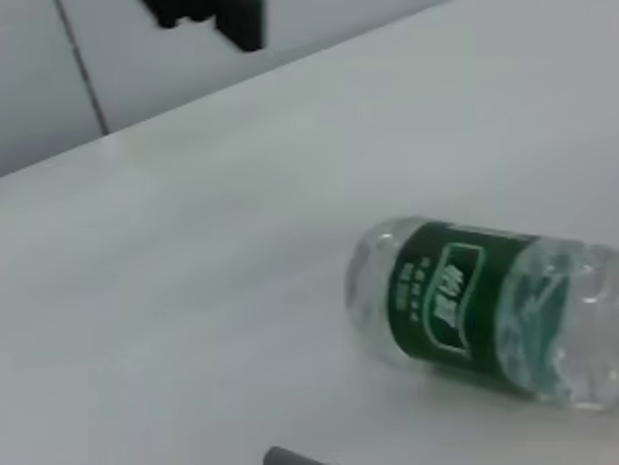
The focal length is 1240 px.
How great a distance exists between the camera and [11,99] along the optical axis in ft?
2.974

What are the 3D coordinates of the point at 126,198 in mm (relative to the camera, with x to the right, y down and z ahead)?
(-118, -22, 799)

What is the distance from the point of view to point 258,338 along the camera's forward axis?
1.966ft

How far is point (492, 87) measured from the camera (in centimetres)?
80.0

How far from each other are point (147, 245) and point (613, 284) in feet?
1.100

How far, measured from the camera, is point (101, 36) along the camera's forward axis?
0.916 meters

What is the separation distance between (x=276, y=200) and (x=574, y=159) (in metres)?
0.171

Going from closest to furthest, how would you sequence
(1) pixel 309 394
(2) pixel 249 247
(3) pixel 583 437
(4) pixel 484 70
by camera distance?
(3) pixel 583 437 → (1) pixel 309 394 → (2) pixel 249 247 → (4) pixel 484 70

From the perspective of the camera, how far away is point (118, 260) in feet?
2.360

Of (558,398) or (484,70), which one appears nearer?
(558,398)

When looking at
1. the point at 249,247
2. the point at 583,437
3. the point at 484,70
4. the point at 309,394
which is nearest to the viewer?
the point at 583,437

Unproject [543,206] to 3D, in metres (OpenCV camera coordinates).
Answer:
(0.118, -0.013, 0.642)

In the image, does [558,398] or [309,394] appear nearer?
[558,398]

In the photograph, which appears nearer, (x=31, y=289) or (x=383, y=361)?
(x=383, y=361)

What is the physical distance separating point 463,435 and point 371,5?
21.23 inches

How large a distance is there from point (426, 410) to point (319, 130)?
333mm

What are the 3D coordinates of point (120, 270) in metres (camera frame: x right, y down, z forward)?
(-0.107, 0.022, 0.704)

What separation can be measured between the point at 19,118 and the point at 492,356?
1.755 feet

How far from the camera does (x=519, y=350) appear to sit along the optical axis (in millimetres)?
471

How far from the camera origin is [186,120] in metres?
0.901

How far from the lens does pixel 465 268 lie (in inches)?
19.19

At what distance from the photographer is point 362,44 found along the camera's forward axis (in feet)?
3.099

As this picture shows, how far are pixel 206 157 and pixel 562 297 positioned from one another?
403 millimetres
